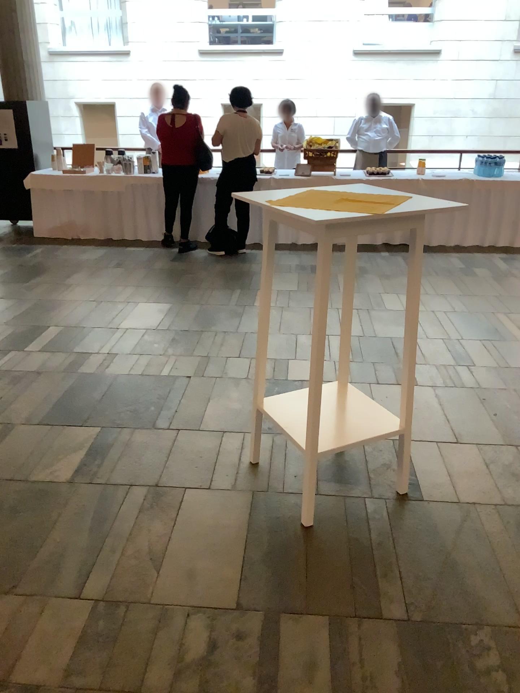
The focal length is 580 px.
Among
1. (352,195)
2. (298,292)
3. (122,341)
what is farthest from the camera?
(298,292)

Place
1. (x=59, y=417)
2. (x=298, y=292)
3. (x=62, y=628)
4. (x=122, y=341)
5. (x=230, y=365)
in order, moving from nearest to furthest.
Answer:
(x=62, y=628) < (x=59, y=417) < (x=230, y=365) < (x=122, y=341) < (x=298, y=292)

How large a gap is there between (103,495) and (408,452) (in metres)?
1.35

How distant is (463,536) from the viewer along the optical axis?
215 cm

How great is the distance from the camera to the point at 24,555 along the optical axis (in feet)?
6.74

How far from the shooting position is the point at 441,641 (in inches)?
68.0

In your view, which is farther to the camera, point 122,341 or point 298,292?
point 298,292

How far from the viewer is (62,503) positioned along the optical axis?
2.31 metres

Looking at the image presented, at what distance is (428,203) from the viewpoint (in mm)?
2027

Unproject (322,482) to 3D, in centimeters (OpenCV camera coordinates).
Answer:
(26, 59, 246)

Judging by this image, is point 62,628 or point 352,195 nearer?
point 62,628

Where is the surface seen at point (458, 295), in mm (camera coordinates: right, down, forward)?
(1651, -415, 4840)

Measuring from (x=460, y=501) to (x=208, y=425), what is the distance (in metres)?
1.22

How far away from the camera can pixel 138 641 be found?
172 cm

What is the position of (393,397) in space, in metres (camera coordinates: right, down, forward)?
(0.76, 0.31, 3.33)

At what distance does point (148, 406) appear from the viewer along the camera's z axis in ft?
10.0

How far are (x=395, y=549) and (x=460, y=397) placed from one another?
1294 mm

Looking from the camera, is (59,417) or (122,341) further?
(122,341)

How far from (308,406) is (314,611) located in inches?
26.1

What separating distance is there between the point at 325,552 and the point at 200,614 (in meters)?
0.51

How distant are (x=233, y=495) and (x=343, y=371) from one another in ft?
2.29

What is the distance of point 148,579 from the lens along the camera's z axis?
195cm

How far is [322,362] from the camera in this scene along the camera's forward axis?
216 cm
